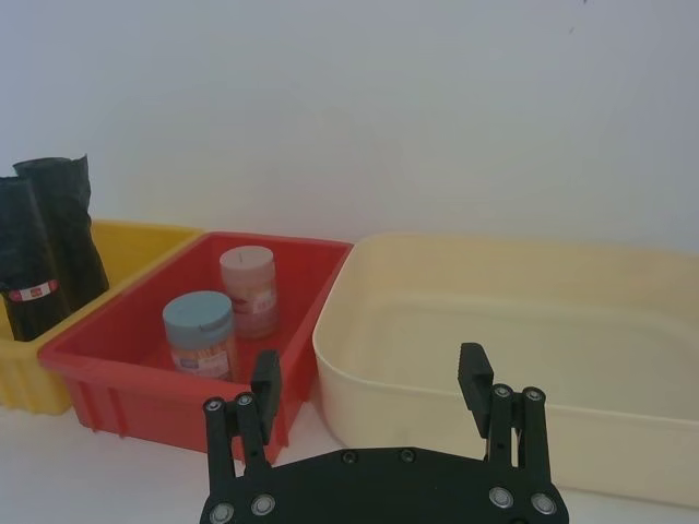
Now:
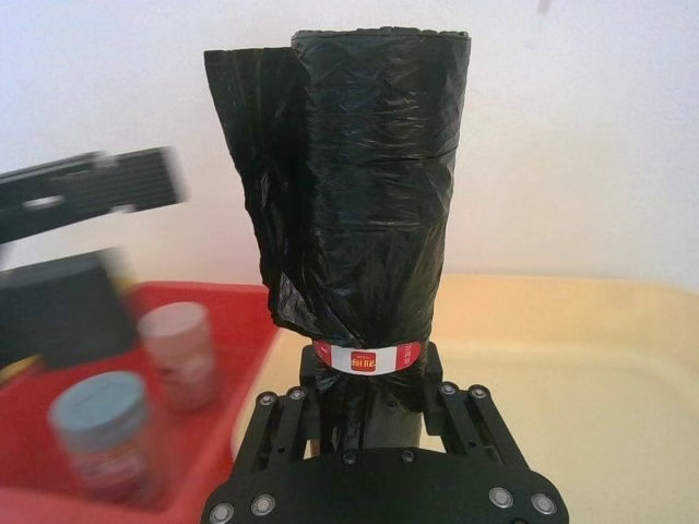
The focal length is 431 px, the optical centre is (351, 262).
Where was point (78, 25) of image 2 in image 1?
out of view
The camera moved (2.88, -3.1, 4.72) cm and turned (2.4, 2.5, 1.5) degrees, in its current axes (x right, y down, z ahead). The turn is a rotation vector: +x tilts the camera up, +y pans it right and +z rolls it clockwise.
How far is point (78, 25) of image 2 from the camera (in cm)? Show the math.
In image 1: out of view, so can't triangulate
Depth by eye: about 42.8 cm
